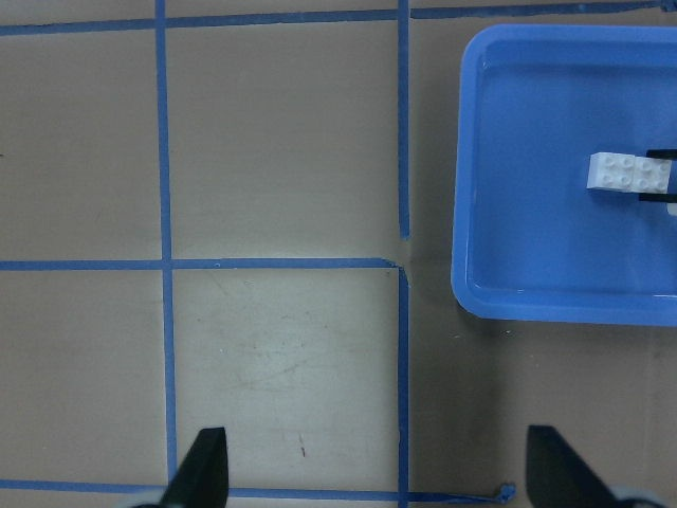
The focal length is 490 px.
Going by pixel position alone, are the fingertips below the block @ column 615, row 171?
Yes.
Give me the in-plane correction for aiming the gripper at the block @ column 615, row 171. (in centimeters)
I'd say 23.6 centimetres right and 10.1 centimetres up.
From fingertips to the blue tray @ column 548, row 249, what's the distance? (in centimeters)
I'd put it at 37.4 centimetres.
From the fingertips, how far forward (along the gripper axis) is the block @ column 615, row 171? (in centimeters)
Looks like 30.4 centimetres.
